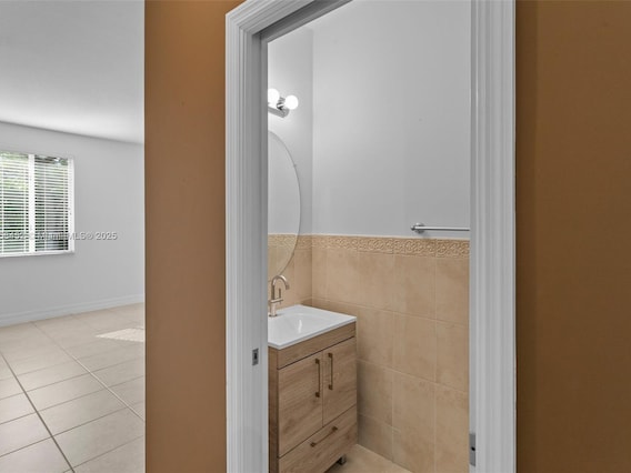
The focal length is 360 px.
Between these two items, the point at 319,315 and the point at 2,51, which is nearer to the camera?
the point at 319,315

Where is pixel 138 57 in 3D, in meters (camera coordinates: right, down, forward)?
(-1.41, -1.43, 2.96)

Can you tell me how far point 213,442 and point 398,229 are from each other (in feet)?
4.69

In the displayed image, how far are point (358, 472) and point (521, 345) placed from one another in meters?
1.89

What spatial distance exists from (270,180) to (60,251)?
4.62 m

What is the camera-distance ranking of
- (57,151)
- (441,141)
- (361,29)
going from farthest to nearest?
(57,151), (361,29), (441,141)

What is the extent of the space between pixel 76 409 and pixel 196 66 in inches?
108

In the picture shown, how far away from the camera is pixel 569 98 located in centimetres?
57

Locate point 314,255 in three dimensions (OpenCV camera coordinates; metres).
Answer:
(0.00, 0.14, 2.61)

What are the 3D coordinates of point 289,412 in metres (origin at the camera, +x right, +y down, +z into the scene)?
(-0.13, 0.87, 1.80)

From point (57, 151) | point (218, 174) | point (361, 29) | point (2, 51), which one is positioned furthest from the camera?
point (57, 151)

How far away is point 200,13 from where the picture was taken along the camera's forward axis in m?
1.33

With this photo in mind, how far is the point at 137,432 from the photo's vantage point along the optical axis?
250 cm

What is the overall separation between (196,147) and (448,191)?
1.30m

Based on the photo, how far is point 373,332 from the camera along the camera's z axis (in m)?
2.27

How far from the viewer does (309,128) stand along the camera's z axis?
8.50ft

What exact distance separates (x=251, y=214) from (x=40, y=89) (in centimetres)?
376

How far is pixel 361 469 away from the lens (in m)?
2.13

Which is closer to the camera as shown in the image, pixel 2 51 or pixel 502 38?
pixel 502 38

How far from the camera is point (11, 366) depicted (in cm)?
357

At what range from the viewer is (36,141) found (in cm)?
516

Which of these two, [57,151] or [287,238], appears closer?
[287,238]

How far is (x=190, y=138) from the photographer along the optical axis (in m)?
1.37
